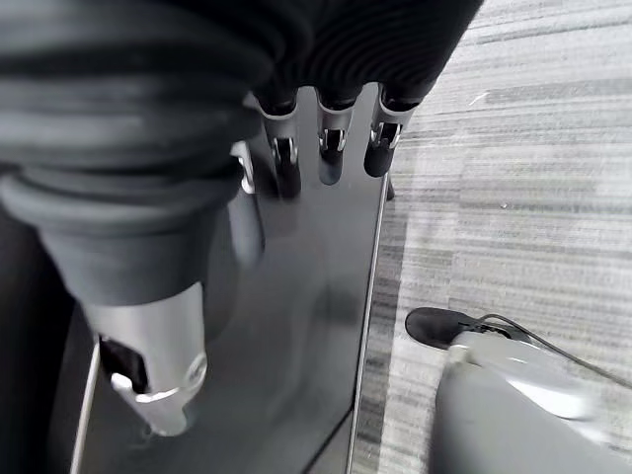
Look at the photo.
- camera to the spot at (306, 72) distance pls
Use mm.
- I'd say 80 mm.
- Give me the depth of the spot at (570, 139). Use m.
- Approximately 0.538 m.
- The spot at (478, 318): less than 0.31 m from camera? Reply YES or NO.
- NO
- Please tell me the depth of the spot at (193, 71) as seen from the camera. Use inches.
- About 1.9 in.
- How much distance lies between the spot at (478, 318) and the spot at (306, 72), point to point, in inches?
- The distance is about 23.2 in.
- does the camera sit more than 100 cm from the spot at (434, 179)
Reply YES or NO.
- NO
